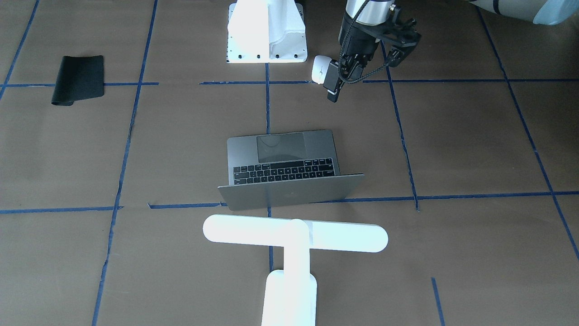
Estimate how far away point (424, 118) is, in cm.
96.9
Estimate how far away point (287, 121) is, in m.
0.943
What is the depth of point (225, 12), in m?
1.113
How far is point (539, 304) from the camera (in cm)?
76.1
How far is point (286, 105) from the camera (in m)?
0.965
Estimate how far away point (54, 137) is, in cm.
88.7
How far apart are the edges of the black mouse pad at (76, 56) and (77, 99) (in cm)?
16.1
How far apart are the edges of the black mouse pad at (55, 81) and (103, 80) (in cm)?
14.0
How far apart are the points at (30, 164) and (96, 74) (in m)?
0.331
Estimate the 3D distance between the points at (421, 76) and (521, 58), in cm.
37.8
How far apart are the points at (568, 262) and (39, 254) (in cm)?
133.0
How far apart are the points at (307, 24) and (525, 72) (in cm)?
76.7
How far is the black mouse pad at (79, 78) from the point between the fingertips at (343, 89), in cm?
83.2
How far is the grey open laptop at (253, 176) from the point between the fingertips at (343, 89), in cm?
34.0
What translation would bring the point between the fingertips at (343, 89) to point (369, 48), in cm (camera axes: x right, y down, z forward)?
2.5, -4.2, -12.3
